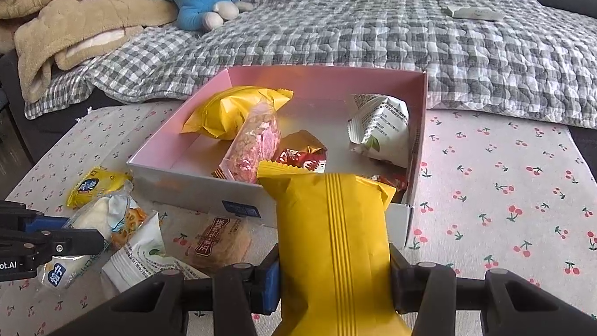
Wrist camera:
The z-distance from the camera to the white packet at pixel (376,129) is 10.4 inches.
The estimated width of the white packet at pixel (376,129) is 2.0 inches.
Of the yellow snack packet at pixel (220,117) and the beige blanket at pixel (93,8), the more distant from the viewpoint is the beige blanket.
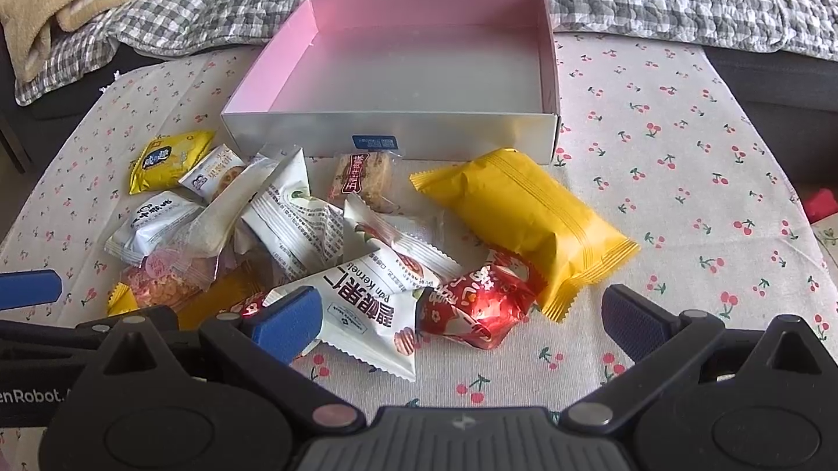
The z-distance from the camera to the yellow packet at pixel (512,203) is 9.0 inches.
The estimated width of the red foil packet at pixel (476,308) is 1.5 inches.
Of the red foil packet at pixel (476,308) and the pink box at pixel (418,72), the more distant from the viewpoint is the pink box.
